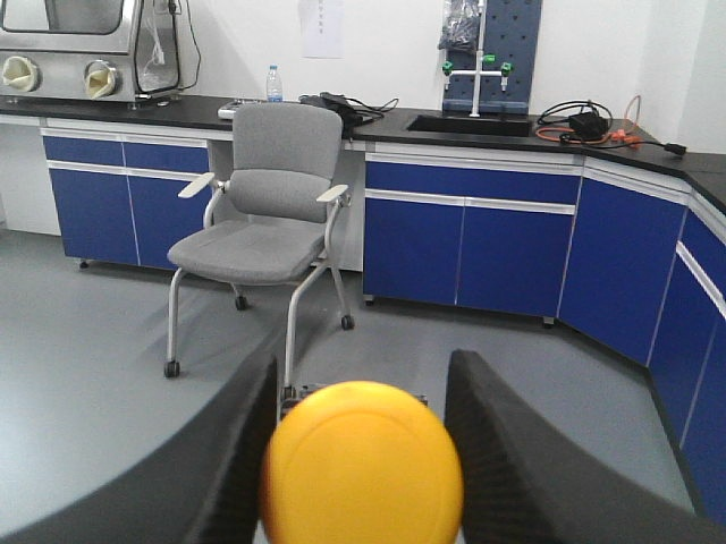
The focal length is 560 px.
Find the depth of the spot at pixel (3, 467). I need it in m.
~1.525 meters
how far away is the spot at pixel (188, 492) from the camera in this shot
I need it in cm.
~7.0 centimeters
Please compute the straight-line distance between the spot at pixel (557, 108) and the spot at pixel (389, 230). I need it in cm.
~101.4 centimeters
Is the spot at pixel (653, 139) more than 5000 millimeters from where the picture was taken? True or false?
False
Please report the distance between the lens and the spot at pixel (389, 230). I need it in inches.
~88.2 inches
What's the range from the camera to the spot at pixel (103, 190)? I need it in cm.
~246.4 centimeters
